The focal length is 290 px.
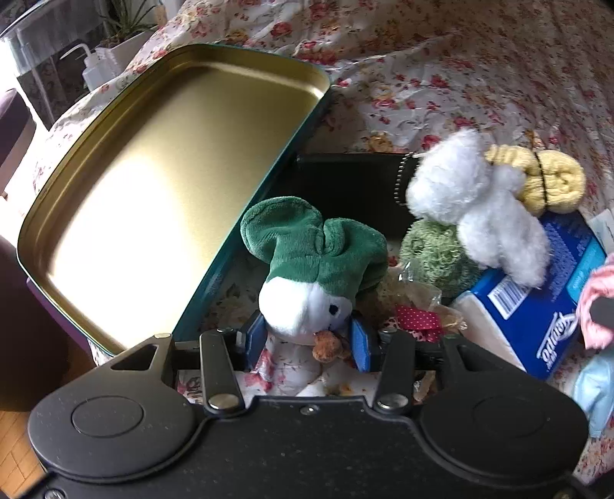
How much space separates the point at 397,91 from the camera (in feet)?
0.90

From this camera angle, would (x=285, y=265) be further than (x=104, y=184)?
No

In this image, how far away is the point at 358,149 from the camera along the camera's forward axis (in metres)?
0.25

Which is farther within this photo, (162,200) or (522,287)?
(162,200)

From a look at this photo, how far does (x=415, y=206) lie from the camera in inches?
6.49

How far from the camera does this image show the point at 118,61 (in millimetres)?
382

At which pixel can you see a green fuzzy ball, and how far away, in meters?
(434, 253), 0.167 meters

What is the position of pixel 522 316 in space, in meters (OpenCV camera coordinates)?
(0.140, 0.043, 0.146)

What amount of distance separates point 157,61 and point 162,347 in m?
0.31

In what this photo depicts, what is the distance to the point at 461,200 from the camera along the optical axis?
14.6cm

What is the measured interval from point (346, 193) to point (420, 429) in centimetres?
16.0

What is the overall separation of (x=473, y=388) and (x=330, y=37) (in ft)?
1.19

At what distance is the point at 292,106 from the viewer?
10.07 inches

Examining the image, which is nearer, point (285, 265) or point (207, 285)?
point (285, 265)

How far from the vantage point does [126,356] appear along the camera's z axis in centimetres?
7.6

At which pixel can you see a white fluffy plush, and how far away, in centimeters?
(480, 200), 14.5 centimeters

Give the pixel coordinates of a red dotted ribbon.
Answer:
(418, 319)

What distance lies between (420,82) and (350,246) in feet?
0.88

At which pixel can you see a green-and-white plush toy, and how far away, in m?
(311,265), 0.129 m

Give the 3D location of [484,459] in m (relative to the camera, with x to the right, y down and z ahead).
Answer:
(0.033, 0.040, 0.036)

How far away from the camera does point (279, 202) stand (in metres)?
0.14
